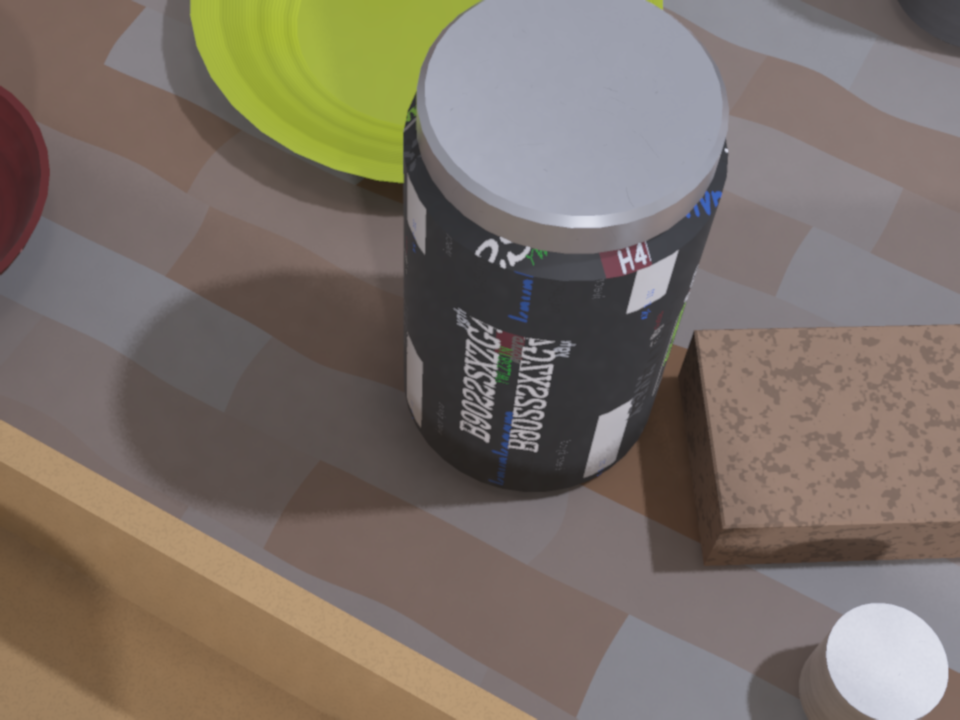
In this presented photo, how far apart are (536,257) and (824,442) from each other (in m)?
0.144

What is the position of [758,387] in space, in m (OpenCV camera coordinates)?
(0.089, 0.009, 0.454)

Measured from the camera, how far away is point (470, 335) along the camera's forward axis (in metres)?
0.388

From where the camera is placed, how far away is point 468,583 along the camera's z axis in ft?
1.484

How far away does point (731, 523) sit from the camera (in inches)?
16.96

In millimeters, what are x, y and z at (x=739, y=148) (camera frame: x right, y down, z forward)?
(99, -80, 542)

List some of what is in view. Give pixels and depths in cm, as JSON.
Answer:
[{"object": "cylinder", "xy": [875, 668], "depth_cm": 41.0}]

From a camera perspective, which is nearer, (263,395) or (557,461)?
(557,461)

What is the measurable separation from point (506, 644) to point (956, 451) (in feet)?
0.502

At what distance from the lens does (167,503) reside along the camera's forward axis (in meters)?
0.461

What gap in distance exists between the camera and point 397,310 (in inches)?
19.70

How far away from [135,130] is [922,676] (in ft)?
1.098

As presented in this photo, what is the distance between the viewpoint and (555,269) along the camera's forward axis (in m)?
0.350

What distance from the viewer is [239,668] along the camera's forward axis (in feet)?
1.419

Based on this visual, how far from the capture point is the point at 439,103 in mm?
351

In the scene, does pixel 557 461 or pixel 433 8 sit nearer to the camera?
pixel 557 461

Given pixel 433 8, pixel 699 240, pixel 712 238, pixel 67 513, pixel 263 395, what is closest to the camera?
pixel 699 240

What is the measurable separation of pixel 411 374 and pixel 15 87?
0.209 metres
